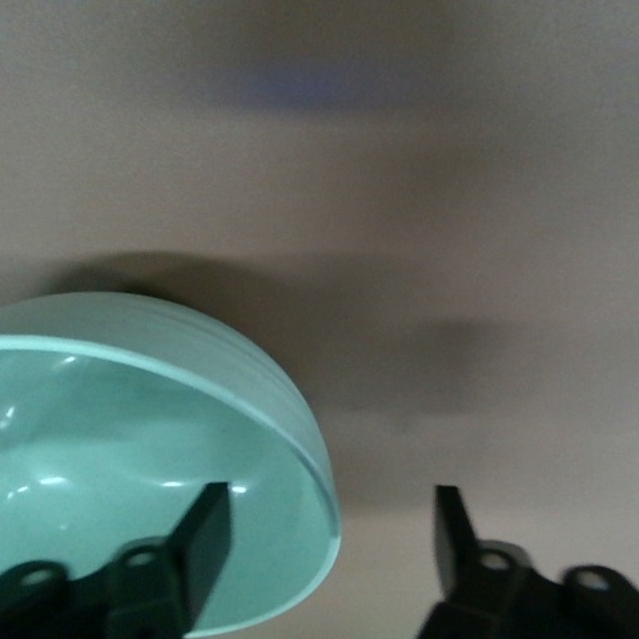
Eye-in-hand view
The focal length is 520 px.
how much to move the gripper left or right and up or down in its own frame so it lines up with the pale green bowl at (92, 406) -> Left: 8.8cm, up: 2.7cm.
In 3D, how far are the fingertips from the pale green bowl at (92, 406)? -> 9.5cm.
